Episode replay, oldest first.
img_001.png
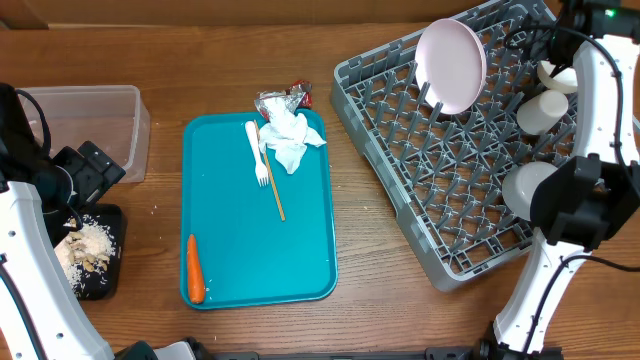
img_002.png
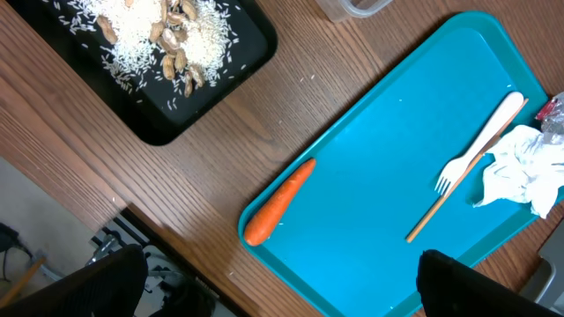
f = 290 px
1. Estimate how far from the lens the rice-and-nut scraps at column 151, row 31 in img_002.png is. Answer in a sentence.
Looking through the camera, the rice-and-nut scraps at column 151, row 31 in img_002.png is about 30.7 cm away.
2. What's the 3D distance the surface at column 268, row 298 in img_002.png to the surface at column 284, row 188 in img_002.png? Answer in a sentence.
The actual distance between the surface at column 268, row 298 in img_002.png and the surface at column 284, row 188 in img_002.png is close to 18.2 cm.
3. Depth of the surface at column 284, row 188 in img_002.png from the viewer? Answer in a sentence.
Seen from the camera, the surface at column 284, row 188 in img_002.png lies at a depth of 35.7 cm.
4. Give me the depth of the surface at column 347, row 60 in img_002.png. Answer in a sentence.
The estimated depth of the surface at column 347, row 60 in img_002.png from the camera is 34.0 cm.
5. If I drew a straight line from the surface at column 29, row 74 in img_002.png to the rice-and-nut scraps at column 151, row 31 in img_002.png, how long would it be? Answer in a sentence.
The distance of the surface at column 29, row 74 in img_002.png from the rice-and-nut scraps at column 151, row 31 in img_002.png is about 14.9 cm.
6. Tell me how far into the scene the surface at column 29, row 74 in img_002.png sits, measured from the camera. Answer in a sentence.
The camera sees the surface at column 29, row 74 in img_002.png at a depth of 31.8 cm.
